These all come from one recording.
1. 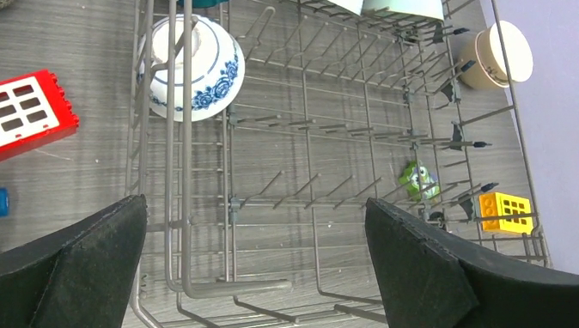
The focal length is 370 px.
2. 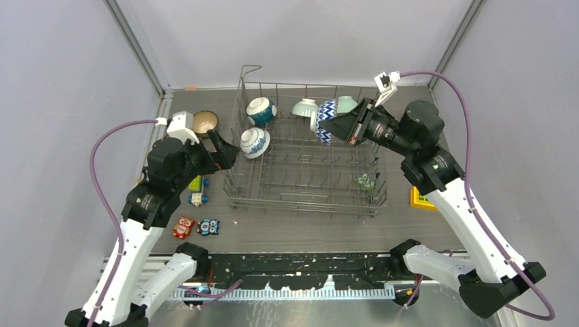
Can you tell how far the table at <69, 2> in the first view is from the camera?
Roughly 40.4 cm from the viewpoint.
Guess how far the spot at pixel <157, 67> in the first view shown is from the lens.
Approximately 31.0 cm.
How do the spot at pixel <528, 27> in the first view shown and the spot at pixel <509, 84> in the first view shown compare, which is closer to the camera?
Pretty sure it's the spot at pixel <509, 84> in the first view shown.
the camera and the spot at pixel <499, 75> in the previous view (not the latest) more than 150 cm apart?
No
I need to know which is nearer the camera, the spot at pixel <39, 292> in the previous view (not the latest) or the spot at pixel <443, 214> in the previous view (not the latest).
Looks like the spot at pixel <39, 292> in the previous view (not the latest).
